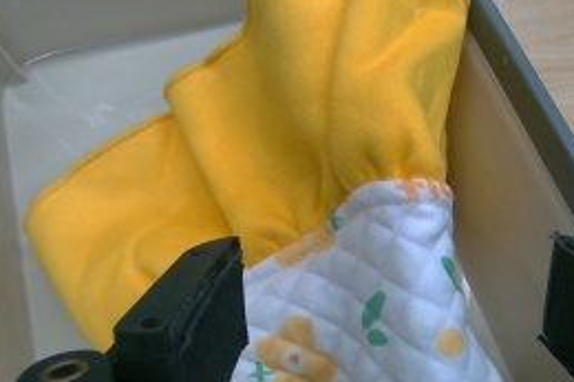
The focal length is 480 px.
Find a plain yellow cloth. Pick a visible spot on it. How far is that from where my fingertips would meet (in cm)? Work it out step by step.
Where the fingertips would meet: pixel (387, 272), depth: about 11.4 cm
Plain yellow cloth: pixel (305, 118), depth: about 13.8 cm
Forward = object depth - fingertip depth = 13.8 - 11.4 = 2.4 cm
Right of the fingertips: about -2.1 cm
Down from the fingertips: about -4.3 cm
Straight-line distance = sqrt(forward^2 + right^2 + down^2) = sqrt(2.4^2 + (-2.1)^2 + (-4.3)^2) = 5.4 cm
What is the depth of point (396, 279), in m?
0.121
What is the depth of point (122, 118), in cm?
22.4
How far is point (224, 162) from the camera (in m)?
0.163
